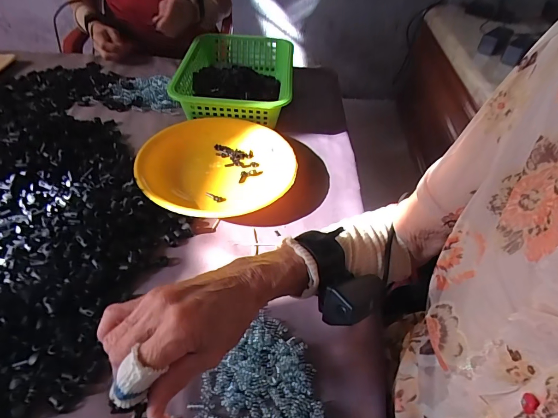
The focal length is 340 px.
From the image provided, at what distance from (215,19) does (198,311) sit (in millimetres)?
929

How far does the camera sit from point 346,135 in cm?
68.2

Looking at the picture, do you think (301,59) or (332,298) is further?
(301,59)

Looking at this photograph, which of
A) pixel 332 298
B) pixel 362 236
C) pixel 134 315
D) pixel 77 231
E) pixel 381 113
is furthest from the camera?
pixel 381 113

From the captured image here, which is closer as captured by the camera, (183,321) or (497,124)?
(183,321)

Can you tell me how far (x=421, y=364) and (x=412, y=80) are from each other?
1.538 meters

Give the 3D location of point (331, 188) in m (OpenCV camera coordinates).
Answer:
(0.086, -0.033, 0.564)

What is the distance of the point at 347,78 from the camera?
159.1 cm

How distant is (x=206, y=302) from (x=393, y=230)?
0.221 m

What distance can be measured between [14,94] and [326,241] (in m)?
0.762

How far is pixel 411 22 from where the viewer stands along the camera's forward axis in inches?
58.88

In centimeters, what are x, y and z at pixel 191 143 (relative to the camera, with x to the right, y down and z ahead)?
(-15.1, -11.4, 59.7)

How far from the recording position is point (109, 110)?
2.259 feet

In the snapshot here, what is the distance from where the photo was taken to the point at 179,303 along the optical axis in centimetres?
22.7

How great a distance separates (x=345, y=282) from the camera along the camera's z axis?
0.317 meters

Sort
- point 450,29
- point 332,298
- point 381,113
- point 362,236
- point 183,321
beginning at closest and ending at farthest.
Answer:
1. point 183,321
2. point 332,298
3. point 362,236
4. point 450,29
5. point 381,113

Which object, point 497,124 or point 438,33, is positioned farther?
point 438,33

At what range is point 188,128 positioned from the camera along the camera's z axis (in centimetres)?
60.2

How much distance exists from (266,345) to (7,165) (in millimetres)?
460

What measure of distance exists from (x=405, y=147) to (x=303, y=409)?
5.003ft

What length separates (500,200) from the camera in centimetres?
24.1

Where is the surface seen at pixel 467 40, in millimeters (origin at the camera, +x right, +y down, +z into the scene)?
(649, -581, 1188)

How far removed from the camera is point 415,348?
34.1 centimetres
